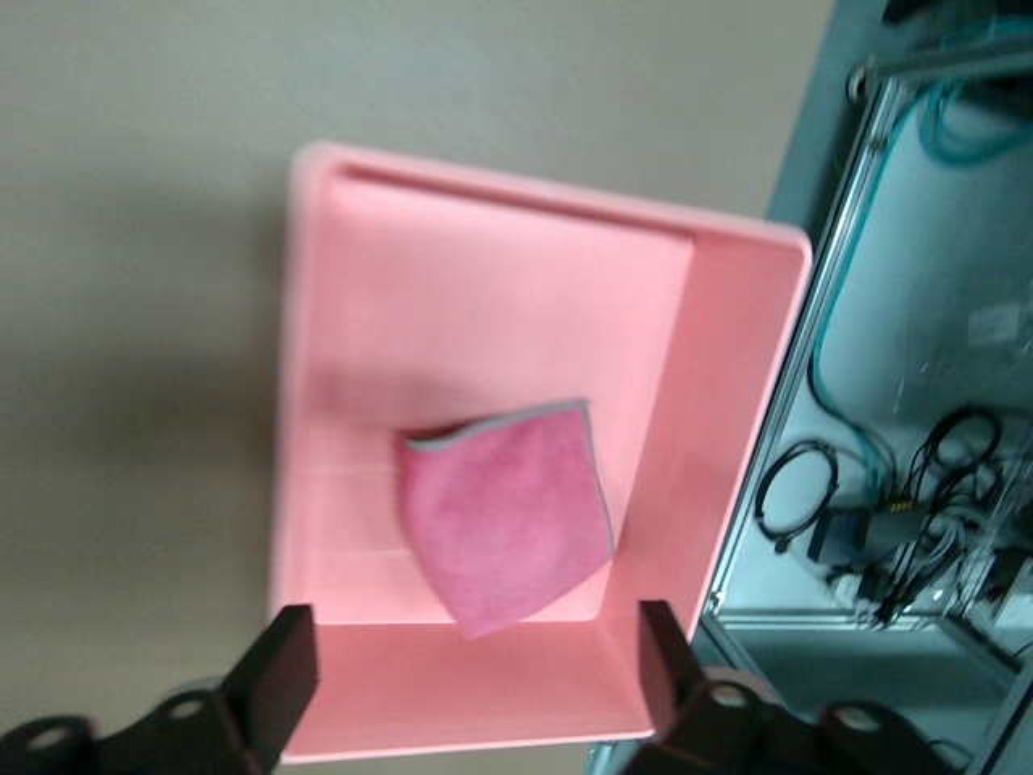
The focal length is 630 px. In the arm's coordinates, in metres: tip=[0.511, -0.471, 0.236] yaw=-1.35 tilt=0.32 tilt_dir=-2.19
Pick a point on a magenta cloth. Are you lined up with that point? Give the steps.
Magenta cloth: pixel (509, 517)
Going straight down, the gripper lands at: (415, 360)
Error right in the image ≈ 0.051 m
Error up in the image ≈ -0.102 m
Image right, in the arm's axes = (cos(yaw), sin(yaw)) = (cos(-1.35), sin(-1.35)) = (0.219, -0.976)
Image up, in the arm's axes = (-sin(yaw), cos(yaw)) = (0.976, 0.219)
Move = error right × image right + error up × image up = 0.051 × (0.219, -0.976) + (-0.102) × (0.976, 0.219) = (-0.088, -0.072) m
Goal = tip + move = (0.511, -0.471) + (-0.088, -0.072) = (0.423, -0.543) m
Distance to move = √((-0.088)² + (-0.072)²) = 0.114 m
Lined up (within 0.02 m)? 0.114 ≥ 0.02, so no
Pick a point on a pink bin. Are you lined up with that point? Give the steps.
Pink bin: pixel (733, 420)
Going straight down, the gripper lands at: (415, 360)
Error right in the image ≈ 0.173 m
Error up in the image ≈ -0.029 m
Image right, in the arm's axes = (cos(yaw), sin(yaw)) = (cos(-1.35), sin(-1.35)) = (0.219, -0.976)
Image up, in the arm's axes = (-sin(yaw), cos(yaw)) = (0.976, 0.219)
Move = error right × image right + error up × image up = 0.173 × (0.219, -0.976) + (-0.029) × (0.976, 0.219) = (0.010, -0.175) m
Goal = tip + move = (0.511, -0.471) + (0.010, -0.175) = (0.521, -0.646) m
Distance to move = √(0.010² + (-0.175)²) = 0.175 m
Lined up (within 0.02 m)? 0.175 ≥ 0.02, so no
